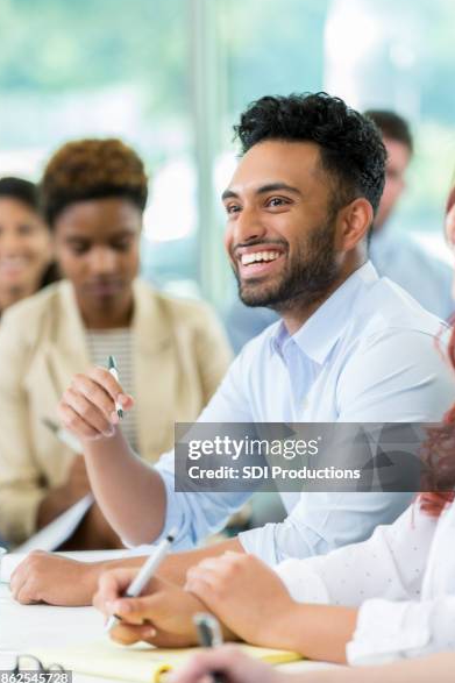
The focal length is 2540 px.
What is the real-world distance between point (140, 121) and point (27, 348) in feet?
10.3

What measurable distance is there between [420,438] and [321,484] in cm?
14

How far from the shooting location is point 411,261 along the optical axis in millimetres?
6167

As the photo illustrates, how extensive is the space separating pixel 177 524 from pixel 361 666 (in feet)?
4.31

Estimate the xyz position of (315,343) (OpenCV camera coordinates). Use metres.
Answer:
(0.11, 0.00, 3.04)

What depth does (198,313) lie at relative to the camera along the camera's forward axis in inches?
213

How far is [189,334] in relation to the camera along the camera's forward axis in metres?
5.29

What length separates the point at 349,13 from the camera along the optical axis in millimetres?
8045

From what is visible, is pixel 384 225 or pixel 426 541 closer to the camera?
pixel 426 541

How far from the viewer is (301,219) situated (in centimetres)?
303

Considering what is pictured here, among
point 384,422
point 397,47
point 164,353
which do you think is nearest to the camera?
point 384,422

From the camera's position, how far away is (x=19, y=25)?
8398 millimetres

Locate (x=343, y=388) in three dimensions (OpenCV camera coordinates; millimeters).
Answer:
(134, 53, 2918)

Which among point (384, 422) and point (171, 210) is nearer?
point (384, 422)

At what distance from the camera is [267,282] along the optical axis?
10.0 ft

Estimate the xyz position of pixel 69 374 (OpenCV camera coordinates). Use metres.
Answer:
(-0.33, 0.07, 5.29)

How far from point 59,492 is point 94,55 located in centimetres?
353

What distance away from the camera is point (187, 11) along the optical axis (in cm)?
828

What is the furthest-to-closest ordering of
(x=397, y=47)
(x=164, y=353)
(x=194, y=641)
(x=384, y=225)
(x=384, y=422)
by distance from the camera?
(x=397, y=47), (x=384, y=225), (x=164, y=353), (x=384, y=422), (x=194, y=641)

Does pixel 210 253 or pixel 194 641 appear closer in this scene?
pixel 194 641

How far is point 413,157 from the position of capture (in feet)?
23.2

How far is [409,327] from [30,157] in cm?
568

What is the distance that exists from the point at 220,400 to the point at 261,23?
498 cm
